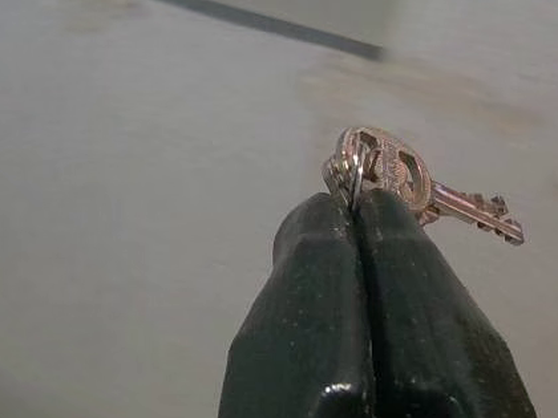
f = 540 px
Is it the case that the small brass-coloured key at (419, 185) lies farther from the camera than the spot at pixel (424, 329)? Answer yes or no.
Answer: Yes
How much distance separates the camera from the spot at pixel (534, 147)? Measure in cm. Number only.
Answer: 36.6
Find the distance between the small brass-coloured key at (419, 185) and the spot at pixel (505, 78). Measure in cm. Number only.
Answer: 27.9
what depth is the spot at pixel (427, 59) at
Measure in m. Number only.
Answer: 0.364
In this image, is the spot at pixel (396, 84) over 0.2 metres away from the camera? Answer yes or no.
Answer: Yes
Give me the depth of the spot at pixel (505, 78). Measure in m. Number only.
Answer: 0.354
